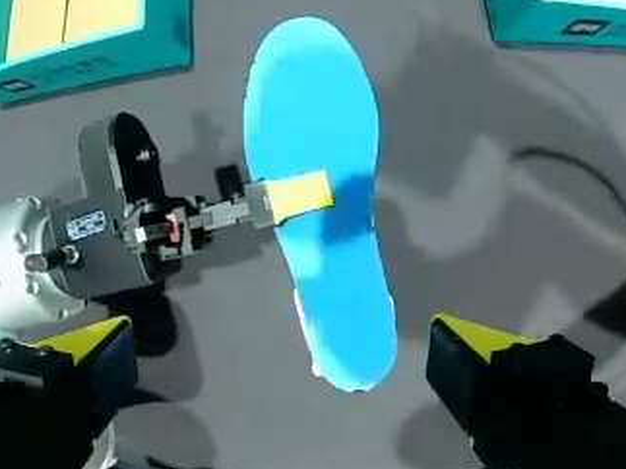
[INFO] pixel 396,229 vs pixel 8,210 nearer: Pixel 8,210
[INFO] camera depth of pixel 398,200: 0.49 meters
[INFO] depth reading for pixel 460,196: 0.48 meters
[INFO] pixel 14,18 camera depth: 0.50 meters
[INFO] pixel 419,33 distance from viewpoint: 0.46 meters
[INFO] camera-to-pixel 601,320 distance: 0.47 meters
